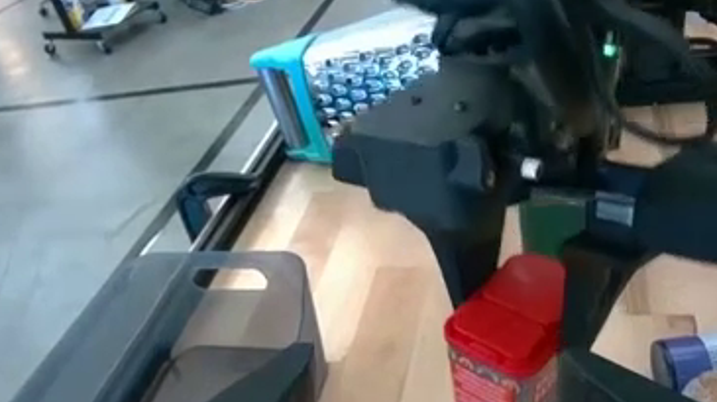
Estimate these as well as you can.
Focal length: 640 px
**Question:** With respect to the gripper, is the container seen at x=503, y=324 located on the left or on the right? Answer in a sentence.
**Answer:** To center on the container seen at x=503, y=324, the arm must translate right.

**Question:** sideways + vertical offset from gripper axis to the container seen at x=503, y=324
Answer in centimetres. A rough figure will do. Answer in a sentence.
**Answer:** Aligning the claw with the container seen at x=503, y=324 in the gripper's frame takes 4 centimetres right and 6 centimetres down.

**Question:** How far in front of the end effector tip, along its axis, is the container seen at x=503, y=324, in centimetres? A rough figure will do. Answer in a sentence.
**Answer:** The forward distance from the fingertips along the gripper's pointing direction to the container seen at x=503, y=324 is 15 centimetres.

